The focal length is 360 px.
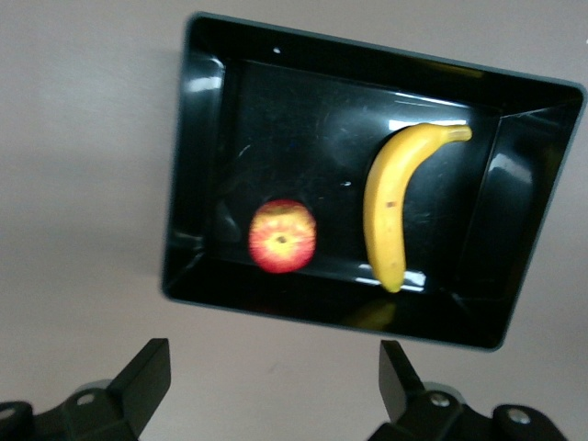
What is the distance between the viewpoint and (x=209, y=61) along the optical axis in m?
0.328

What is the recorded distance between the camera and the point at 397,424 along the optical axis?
0.288ft

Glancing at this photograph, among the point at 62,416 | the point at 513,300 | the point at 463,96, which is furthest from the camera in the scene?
the point at 463,96

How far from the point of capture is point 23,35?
1.185ft

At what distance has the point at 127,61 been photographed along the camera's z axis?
1.200 feet

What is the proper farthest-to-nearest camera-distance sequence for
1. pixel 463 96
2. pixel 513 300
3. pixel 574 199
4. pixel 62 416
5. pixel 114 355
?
pixel 114 355, pixel 574 199, pixel 463 96, pixel 513 300, pixel 62 416

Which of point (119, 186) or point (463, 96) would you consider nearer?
point (463, 96)

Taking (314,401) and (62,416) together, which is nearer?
(62,416)

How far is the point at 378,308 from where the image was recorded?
0.367 m

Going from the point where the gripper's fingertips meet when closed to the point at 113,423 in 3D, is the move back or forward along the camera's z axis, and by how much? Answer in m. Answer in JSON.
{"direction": "back", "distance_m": 0.076}

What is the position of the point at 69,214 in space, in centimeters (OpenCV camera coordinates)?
(-25.9, -1.1, 40.3)

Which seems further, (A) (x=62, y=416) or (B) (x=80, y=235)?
(B) (x=80, y=235)

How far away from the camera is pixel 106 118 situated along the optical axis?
37.9 cm

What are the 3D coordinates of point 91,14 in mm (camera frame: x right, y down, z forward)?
(-207, -212, 356)

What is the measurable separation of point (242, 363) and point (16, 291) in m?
0.285

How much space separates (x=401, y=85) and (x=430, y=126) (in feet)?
0.169

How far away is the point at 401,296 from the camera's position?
0.400 m

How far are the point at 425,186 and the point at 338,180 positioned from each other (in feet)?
0.314

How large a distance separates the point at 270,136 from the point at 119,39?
182mm

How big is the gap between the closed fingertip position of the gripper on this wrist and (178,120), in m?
0.209

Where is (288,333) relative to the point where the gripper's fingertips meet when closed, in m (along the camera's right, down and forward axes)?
(0.001, 0.071, 0.270)

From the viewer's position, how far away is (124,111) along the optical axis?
0.377 meters

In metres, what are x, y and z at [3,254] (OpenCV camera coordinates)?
(-0.344, 0.035, 0.414)

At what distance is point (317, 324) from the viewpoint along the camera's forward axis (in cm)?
32.5

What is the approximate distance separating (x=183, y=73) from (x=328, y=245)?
0.754 feet

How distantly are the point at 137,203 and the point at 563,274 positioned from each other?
499 mm

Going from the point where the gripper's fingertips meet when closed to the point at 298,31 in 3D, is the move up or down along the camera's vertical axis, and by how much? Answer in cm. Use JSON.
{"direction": "up", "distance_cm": 21.2}
